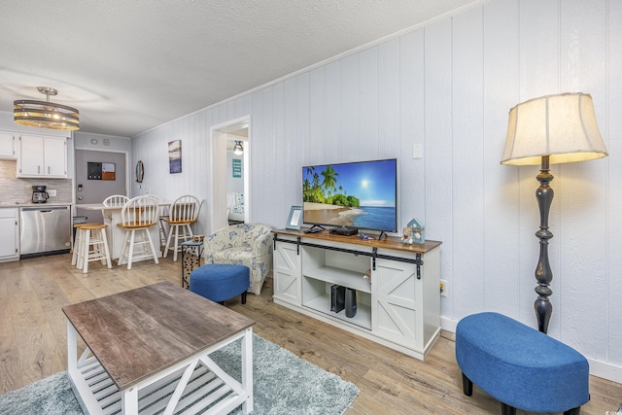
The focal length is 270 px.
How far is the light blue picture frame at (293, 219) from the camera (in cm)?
292.6
